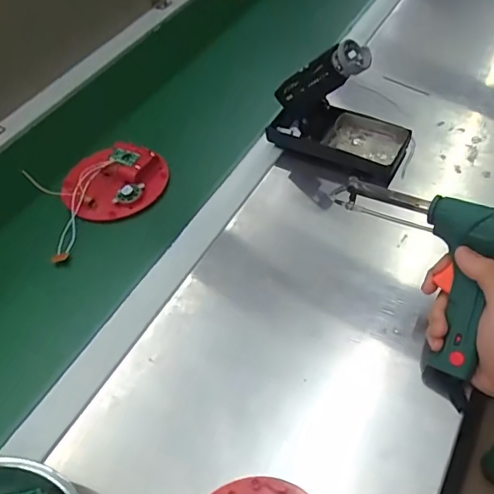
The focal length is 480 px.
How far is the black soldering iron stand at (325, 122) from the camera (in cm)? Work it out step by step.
Edge pixels: (274, 91), (410, 142)
Actual size ≈ 17.0 cm
Size in the image = √((410 − 274)² + (142 − 91)²) = 145 px
Depth = focal length × actual size ÷ size in the image = 480 × 17.0 ÷ 145 = 56.3 cm
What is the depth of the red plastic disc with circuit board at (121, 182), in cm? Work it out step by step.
Edge pixels: (66, 208), (164, 158)
Actual size ≈ 13.3 cm
Size in the image = √((164 − 66)² + (208 − 158)²) = 110 px
Depth = focal length × actual size ÷ size in the image = 480 × 13.3 ÷ 110 = 58.0 cm
